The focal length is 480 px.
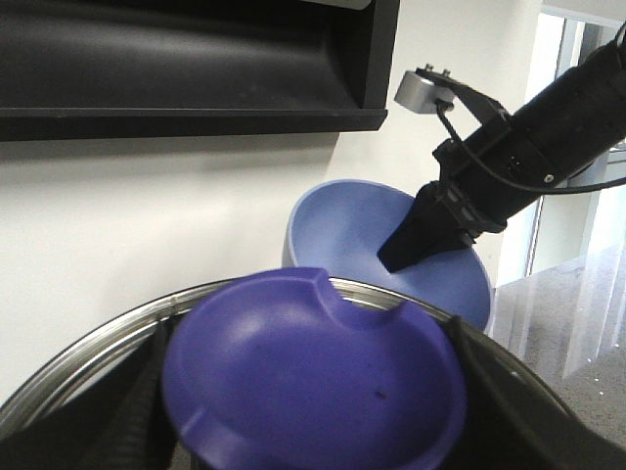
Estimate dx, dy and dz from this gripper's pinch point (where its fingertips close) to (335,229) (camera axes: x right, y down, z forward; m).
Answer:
(0.018, -0.022, 0.252)

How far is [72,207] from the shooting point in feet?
1.363

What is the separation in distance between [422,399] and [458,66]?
24.15 inches

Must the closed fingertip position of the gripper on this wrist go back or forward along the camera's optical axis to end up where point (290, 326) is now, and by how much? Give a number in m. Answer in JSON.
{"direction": "back", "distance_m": 0.018}

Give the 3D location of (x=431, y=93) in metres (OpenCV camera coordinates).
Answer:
(0.078, -0.081, 0.321)

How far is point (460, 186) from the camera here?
31.7cm

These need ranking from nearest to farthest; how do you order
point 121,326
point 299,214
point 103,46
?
point 121,326 → point 299,214 → point 103,46

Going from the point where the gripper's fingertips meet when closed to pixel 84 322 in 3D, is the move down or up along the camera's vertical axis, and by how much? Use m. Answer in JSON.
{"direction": "down", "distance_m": 0.066}

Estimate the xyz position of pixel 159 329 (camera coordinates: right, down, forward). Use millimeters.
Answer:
(-31, 23, 99)

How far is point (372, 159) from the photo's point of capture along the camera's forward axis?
59.9 centimetres

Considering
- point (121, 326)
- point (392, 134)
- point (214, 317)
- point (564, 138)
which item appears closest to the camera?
point (214, 317)

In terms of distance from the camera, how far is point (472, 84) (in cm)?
65.8

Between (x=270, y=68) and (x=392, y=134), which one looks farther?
(x=392, y=134)

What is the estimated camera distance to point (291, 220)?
0.305m

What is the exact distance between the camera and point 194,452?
0.236 ft

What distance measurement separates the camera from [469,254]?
34.6 centimetres

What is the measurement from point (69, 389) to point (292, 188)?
16.66 inches

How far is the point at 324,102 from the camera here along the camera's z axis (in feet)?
1.536

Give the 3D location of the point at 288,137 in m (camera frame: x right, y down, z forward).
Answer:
(-0.028, -0.084, 0.521)

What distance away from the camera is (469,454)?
8.8 cm

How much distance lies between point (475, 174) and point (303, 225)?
12.1 centimetres

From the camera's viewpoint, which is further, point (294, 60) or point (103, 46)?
point (294, 60)

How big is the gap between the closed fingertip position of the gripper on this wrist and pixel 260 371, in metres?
0.027

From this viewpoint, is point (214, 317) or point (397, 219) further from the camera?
point (397, 219)

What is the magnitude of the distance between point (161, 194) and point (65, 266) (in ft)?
0.339

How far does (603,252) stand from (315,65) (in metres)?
0.848

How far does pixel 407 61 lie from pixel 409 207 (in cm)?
28.7
